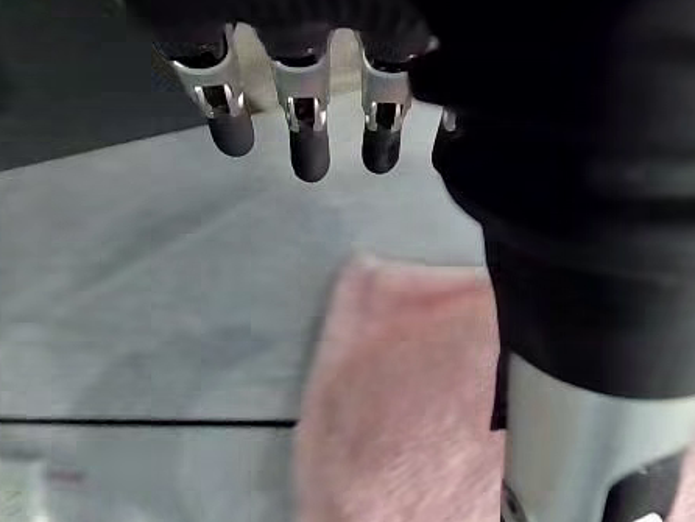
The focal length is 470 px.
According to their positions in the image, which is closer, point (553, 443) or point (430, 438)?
point (553, 443)

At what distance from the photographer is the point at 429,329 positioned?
8.80 inches

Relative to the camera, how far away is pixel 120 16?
18.8 centimetres

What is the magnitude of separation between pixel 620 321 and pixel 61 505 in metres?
0.35

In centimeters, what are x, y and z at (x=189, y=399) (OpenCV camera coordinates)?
(-9.3, 8.2, 28.6)

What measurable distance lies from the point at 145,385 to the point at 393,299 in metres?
0.16

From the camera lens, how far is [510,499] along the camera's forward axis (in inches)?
3.79

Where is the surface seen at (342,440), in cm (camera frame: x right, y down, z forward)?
(-0.2, 8.1, 21.7)

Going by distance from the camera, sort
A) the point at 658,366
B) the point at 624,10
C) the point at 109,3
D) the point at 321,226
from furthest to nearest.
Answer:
the point at 321,226, the point at 109,3, the point at 658,366, the point at 624,10

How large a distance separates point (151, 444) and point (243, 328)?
90 millimetres

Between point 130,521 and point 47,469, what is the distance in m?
0.07

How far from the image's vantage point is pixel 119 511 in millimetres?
293

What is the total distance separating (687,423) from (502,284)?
34mm

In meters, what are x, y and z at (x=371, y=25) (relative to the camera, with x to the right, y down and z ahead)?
(0.004, -0.040, 0.078)

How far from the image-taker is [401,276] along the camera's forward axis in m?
0.25

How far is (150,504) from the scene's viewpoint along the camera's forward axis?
289mm

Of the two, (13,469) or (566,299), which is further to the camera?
(13,469)

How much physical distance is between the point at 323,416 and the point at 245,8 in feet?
0.62

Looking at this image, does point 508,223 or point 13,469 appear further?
point 13,469

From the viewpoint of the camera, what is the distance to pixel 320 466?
0.22 meters

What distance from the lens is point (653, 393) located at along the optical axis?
2.55 inches

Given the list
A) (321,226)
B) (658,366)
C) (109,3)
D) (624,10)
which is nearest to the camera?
(624,10)

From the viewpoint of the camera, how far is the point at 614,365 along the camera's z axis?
0.06 metres
